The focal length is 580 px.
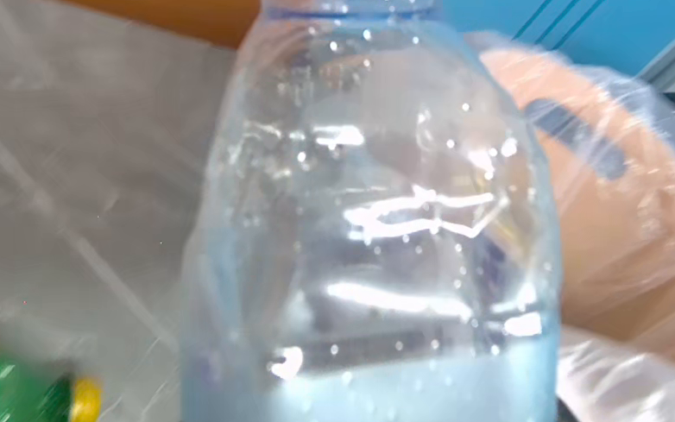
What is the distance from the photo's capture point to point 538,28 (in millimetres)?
717

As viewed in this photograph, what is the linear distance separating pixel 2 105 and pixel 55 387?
22.3cm

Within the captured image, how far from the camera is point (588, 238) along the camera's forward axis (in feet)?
1.29

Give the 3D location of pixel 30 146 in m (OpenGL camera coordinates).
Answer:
(-0.236, 0.051, -0.469)

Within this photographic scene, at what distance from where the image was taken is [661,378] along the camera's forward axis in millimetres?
193

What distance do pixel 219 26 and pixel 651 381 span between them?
548mm

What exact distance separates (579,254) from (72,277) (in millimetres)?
354

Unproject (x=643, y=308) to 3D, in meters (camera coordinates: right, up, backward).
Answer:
(0.197, -0.057, -0.374)

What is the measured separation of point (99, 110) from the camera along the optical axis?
51.5 centimetres

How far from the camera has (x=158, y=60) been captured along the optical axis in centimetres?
57.4

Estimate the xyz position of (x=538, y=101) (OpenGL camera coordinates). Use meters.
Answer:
(0.124, 0.064, -0.345)

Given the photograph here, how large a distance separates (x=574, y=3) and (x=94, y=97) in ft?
1.86

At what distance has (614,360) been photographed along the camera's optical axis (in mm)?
192

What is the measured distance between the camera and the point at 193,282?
71mm

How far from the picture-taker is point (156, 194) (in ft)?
1.65

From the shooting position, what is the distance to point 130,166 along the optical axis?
1.651ft
